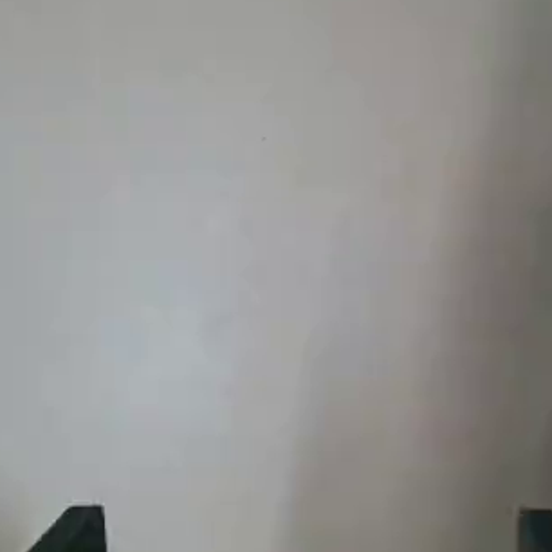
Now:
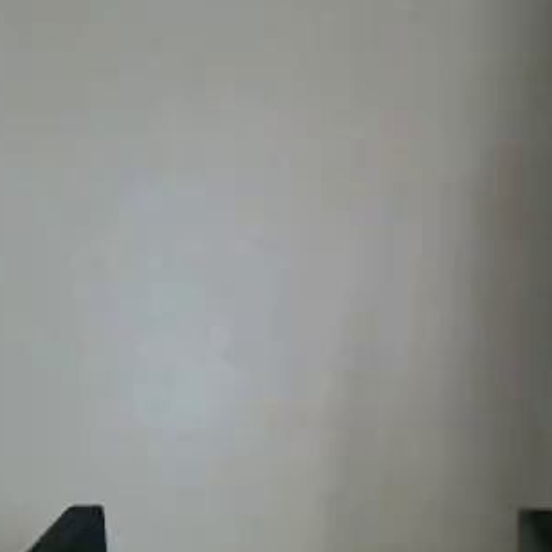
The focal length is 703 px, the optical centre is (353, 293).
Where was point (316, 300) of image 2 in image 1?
[284, 277]
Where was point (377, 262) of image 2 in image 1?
[345, 242]
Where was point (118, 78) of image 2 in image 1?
[95, 48]
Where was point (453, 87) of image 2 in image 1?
[426, 73]
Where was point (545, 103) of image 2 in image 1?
[514, 93]
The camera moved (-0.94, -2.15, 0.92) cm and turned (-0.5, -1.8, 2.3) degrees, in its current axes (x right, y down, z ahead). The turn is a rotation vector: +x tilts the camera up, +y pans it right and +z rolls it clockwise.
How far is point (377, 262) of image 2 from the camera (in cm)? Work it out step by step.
Match in image 1: (345, 242)
Lens distortion: small
Without the rotation = (345, 242) rotated by (0.5, 1.8, -2.3) degrees = (365, 236)
Shift in y = 236 - 262 = -26 px
Pixels from centre = 236 - 293 = -57 px
Depth = (focal length × move down - pixels from centre × move ahead) / shift = (703 × (-2.15) - (-57) × 0.92) / (-26) = (-1511.45 - (-52.44)) / (-26) = -1459.01 / (-26) = 56.1 cm
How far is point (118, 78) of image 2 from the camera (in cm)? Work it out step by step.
Match in image 1: (95, 48)
Lens distortion: small
Without the rotation = (95, 48) rotated by (0.5, 1.8, -2.3) degrees = (109, 54)
Shift in y = 54 - 78 = -24 px
Pixels from centre = 54 - 293 = -239 px
Depth = (focal length × move down - pixels from centre × move ahead) / shift = (703 × (-2.15) - (-239) × 0.92) / (-24) = (-1511.45 - (-219.88)) / (-24) = -1291.57 / (-24) = 53.8 cm
